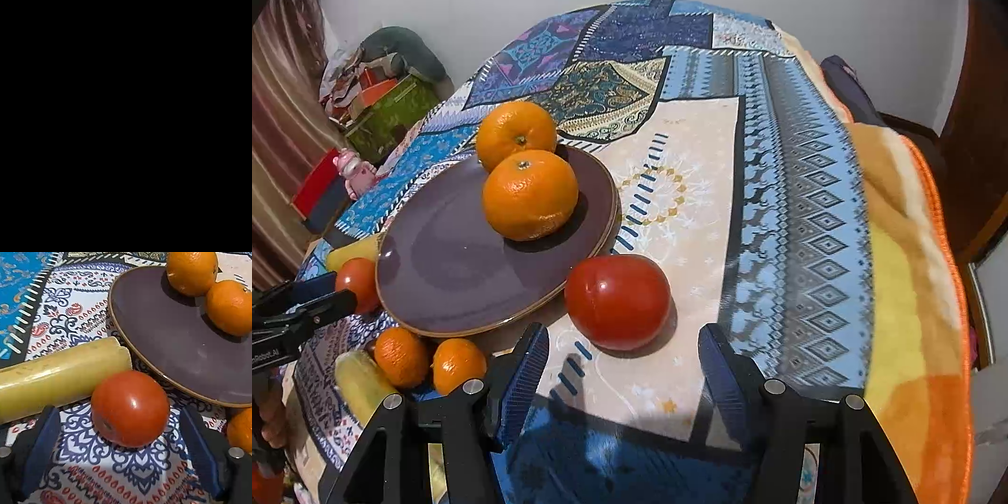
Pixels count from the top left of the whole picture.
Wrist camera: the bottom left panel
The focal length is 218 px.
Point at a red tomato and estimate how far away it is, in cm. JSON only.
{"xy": [130, 408], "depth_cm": 11.0}
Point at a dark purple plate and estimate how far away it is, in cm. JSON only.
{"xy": [191, 355], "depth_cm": 18.5}
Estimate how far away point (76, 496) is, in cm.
10.4
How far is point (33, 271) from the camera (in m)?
0.244
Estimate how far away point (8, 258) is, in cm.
27.5
